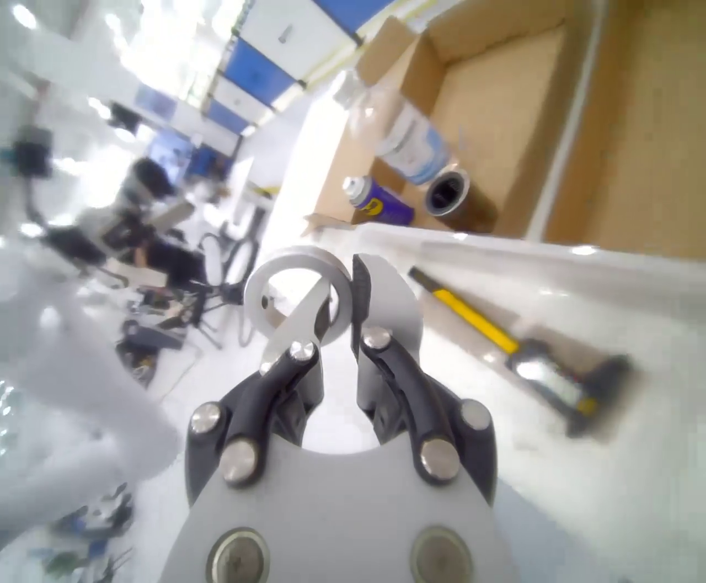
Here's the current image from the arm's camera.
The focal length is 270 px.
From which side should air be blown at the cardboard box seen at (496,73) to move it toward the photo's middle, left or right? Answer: right
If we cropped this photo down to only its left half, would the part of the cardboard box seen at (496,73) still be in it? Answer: no
